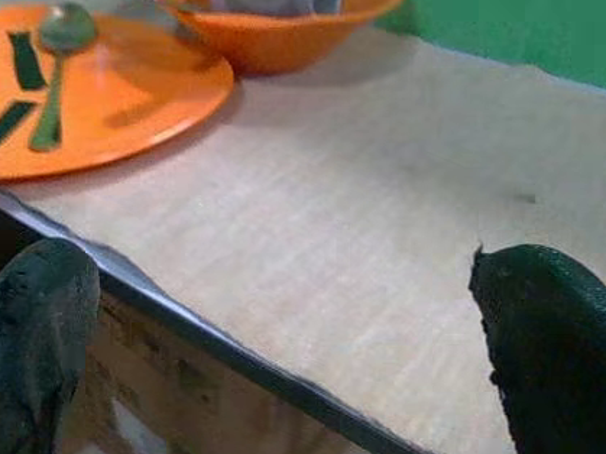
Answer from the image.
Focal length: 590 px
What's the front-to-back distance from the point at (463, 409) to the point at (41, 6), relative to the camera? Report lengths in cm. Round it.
23
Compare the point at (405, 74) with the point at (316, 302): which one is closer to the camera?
point at (316, 302)
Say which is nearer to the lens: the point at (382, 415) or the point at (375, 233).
point at (382, 415)
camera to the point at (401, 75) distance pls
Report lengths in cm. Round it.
43
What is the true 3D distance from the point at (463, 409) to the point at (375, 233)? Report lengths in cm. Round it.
10
